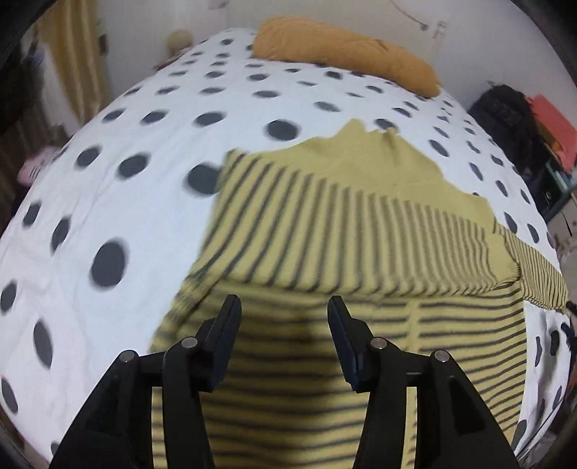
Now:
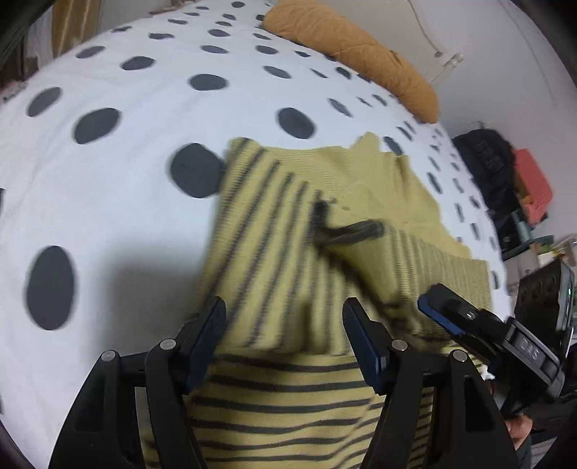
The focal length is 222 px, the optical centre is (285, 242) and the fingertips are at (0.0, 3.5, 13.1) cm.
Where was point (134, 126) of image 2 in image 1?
[159, 162]
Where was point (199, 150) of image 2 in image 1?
[203, 169]
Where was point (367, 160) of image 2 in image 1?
[351, 141]
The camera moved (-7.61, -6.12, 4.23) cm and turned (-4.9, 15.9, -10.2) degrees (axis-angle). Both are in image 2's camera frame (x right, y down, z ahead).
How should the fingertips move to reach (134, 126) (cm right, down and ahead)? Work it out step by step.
Match in image 1: (159, 162)
Lens distortion: too large to triangulate
Depth ≈ 16.9 cm
Right of the camera ≈ -15.8 cm
Down from the camera ≈ -12.1 cm
Offset = (right, down, depth) - fingertips = (-15.8, -12.1, 16.9) - (0.0, 3.5, 13.1) = (-15.8, -15.6, 3.8) cm
Would closing now pinch that exact spot? no
